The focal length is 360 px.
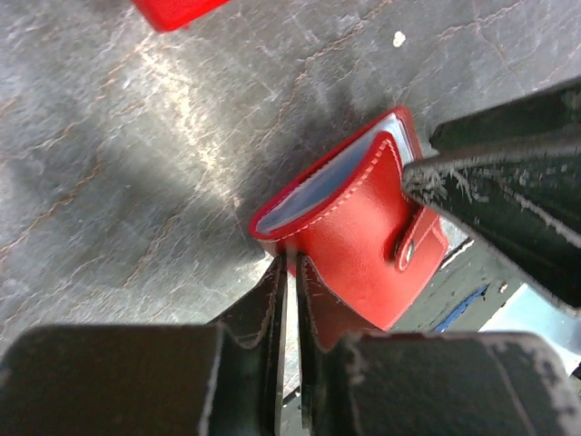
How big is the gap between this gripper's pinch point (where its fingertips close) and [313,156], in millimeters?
47

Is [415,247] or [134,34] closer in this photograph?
[134,34]

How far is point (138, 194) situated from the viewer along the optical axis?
4.54 inches

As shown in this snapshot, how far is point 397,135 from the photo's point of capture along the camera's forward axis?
0.148 metres

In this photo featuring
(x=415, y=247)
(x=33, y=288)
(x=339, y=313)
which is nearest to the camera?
(x=339, y=313)

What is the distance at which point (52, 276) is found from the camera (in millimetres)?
110

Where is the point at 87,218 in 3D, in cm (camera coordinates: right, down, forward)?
(-6.4, 0.0, 10.9)

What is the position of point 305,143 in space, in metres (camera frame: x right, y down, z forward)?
(0.004, -0.030, 0.145)

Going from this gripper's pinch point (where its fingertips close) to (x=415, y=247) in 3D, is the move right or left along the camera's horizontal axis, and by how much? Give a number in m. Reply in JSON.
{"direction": "right", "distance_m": 0.057}

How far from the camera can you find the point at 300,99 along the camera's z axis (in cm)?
13.6

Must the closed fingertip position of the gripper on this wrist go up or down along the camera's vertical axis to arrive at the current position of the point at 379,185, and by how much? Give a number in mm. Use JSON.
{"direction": "up", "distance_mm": 32}

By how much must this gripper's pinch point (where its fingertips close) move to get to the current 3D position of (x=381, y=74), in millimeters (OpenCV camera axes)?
(39, -82, 5)

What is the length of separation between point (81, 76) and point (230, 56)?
44 millimetres

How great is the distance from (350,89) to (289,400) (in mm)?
169

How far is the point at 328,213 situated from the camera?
12.6cm

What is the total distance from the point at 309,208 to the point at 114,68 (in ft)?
0.247

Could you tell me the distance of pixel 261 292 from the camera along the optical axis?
0.336 ft

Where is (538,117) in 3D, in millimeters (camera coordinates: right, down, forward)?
(107, -45, 155)

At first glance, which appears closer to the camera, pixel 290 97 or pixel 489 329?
pixel 290 97

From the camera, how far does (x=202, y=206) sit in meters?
0.130

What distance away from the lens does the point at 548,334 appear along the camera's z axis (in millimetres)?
468

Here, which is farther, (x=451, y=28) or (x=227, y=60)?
(x=451, y=28)

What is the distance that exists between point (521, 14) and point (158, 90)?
202 millimetres

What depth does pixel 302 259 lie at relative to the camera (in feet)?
0.444

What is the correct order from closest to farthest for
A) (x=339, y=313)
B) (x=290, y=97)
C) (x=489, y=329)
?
1. (x=339, y=313)
2. (x=290, y=97)
3. (x=489, y=329)

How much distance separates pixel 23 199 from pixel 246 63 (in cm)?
7.9

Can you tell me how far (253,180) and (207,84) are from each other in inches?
1.51
